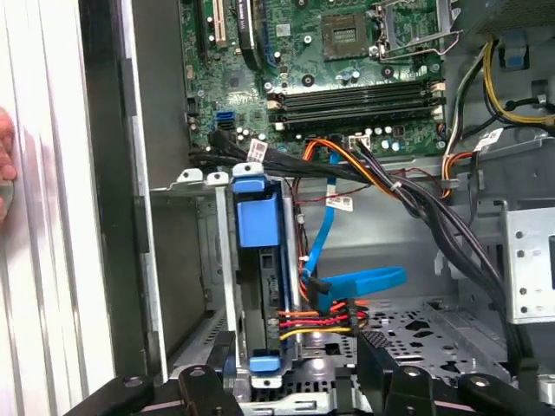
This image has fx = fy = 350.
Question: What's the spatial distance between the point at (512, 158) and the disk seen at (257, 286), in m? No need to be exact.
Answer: About 0.19 m

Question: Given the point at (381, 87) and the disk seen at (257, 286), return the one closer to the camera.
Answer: The disk seen at (257, 286)

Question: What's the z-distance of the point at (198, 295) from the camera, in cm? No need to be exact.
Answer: About 33 cm

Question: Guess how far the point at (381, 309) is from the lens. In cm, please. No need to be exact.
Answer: About 34 cm

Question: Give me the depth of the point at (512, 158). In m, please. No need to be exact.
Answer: About 0.23 m

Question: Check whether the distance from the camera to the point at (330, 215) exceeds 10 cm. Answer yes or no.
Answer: Yes

